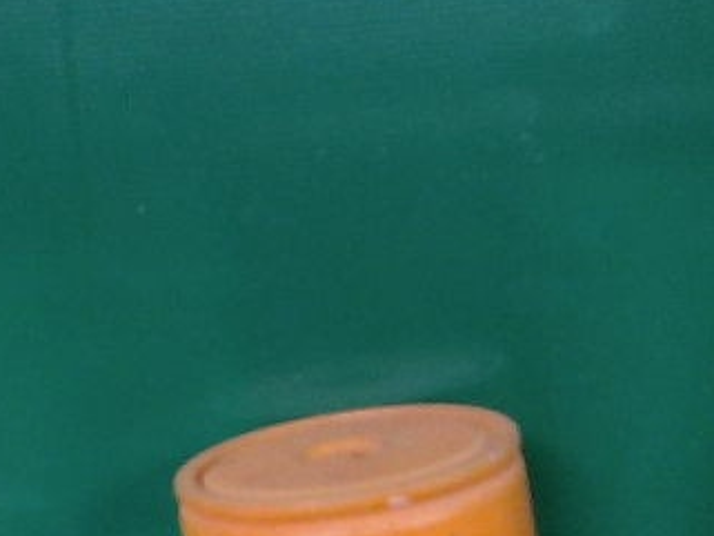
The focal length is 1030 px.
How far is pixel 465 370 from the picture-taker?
15.1 cm

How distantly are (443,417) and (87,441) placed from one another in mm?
55

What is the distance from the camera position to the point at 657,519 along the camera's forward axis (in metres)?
0.152

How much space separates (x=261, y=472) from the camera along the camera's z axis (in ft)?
0.430

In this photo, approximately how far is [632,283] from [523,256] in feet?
0.051

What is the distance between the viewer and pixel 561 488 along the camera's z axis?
0.152m

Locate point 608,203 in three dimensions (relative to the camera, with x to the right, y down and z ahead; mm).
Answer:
(35, -9, 147)

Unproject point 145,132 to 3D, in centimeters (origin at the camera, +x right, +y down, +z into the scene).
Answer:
(-3.1, -2.0, 14.8)

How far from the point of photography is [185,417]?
0.154 meters

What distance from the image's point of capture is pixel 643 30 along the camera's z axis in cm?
14.4

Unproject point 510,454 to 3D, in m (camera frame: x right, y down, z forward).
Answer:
(0.019, 0.024, 0.131)

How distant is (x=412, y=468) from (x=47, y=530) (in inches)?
2.60

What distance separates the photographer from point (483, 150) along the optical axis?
147 millimetres

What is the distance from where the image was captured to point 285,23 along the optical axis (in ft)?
0.478

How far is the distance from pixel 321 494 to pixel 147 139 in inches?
2.33

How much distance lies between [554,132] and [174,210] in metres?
0.055

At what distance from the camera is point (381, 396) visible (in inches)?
5.97

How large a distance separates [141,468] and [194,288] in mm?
30
